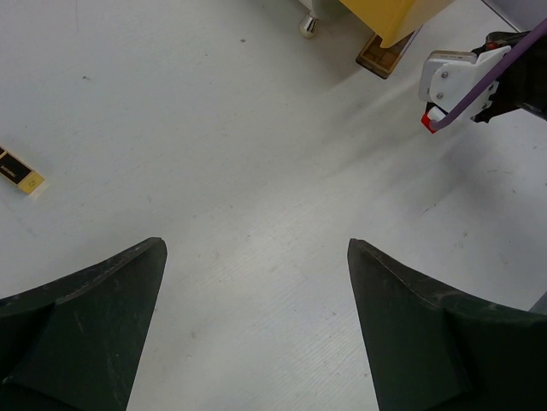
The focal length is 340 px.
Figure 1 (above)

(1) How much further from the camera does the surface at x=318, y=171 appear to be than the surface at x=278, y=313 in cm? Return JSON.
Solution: {"answer_cm": 5.9}
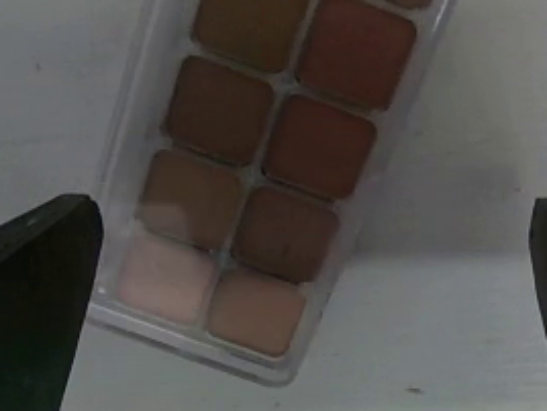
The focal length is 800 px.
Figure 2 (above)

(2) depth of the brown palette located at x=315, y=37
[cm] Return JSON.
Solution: {"answer_cm": 15.0}
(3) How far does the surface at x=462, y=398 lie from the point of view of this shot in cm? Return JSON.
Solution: {"answer_cm": 18.7}
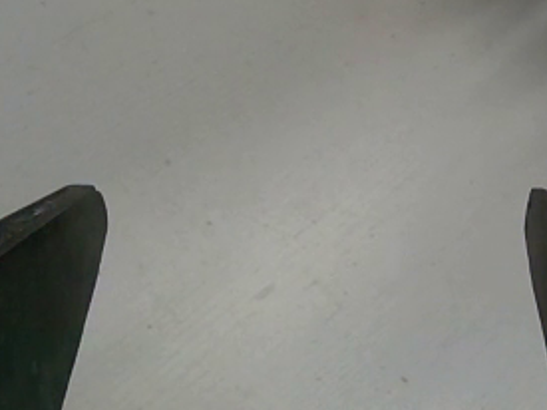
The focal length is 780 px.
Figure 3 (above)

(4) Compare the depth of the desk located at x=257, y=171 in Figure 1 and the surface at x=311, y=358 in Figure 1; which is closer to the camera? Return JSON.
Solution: {"answer": "surface at x=311, y=358 in Figure 1"}
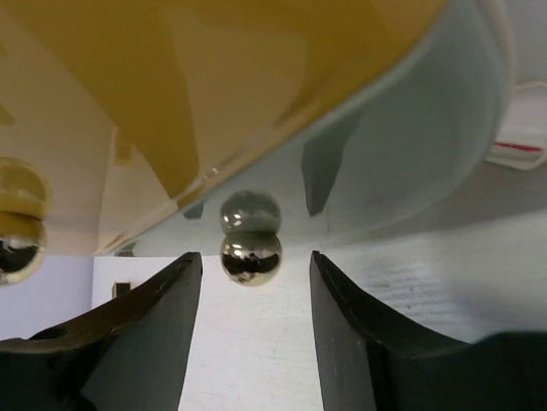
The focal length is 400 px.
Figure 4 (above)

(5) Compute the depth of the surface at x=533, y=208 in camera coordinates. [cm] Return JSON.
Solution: {"answer_cm": 12.1}
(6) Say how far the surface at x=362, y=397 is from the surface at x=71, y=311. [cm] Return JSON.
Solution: {"answer_cm": 95.3}
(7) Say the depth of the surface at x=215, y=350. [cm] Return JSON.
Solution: {"answer_cm": 30.2}
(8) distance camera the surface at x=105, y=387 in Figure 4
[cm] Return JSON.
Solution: {"answer_cm": 6.5}
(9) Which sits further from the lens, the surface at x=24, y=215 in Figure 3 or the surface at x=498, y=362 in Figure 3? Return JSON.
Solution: {"answer": "surface at x=498, y=362 in Figure 3"}
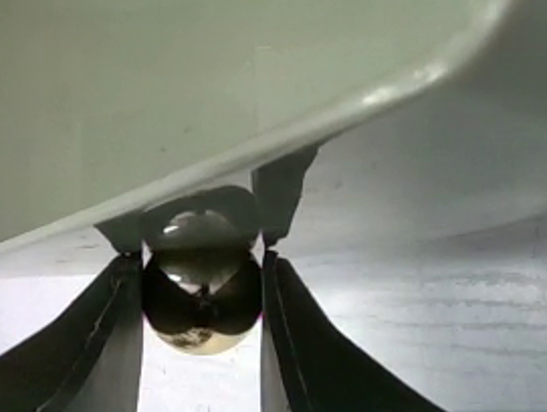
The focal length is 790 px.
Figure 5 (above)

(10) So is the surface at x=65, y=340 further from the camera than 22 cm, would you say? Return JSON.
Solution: {"answer": false}
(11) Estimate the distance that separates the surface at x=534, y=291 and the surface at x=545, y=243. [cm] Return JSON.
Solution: {"answer_cm": 1.0}
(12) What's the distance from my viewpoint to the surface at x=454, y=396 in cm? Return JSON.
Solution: {"answer_cm": 16.9}
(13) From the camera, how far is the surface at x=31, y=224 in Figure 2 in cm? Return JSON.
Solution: {"answer_cm": 13.1}
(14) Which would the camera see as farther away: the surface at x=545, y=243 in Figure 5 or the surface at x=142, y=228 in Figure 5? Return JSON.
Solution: {"answer": "surface at x=545, y=243 in Figure 5"}
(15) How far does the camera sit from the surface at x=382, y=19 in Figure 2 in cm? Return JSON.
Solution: {"answer_cm": 14.6}
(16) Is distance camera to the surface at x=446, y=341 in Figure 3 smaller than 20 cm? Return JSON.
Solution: {"answer": false}
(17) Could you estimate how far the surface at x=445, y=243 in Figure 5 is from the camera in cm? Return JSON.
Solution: {"answer_cm": 17.3}
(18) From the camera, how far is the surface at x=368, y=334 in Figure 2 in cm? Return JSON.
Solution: {"answer_cm": 18.3}
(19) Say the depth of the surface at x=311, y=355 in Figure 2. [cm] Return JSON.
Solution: {"answer_cm": 18.8}
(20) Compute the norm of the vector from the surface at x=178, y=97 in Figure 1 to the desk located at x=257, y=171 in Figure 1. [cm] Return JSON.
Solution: {"answer_cm": 13.8}
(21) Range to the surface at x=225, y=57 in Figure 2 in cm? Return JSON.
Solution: {"answer_cm": 15.5}
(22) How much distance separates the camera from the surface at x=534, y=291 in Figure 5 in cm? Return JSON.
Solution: {"answer_cm": 15.3}
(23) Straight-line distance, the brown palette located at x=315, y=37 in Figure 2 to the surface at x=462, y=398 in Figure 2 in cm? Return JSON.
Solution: {"answer_cm": 9.2}
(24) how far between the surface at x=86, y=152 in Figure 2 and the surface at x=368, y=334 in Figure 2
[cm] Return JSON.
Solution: {"answer_cm": 7.3}
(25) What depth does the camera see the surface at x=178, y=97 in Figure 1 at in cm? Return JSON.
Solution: {"answer_cm": 41.3}
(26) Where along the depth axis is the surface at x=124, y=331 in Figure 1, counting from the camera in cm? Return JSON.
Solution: {"answer_cm": 11.0}
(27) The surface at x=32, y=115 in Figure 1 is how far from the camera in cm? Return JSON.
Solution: {"answer_cm": 38.3}
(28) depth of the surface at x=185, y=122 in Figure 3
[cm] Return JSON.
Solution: {"answer_cm": 41.4}
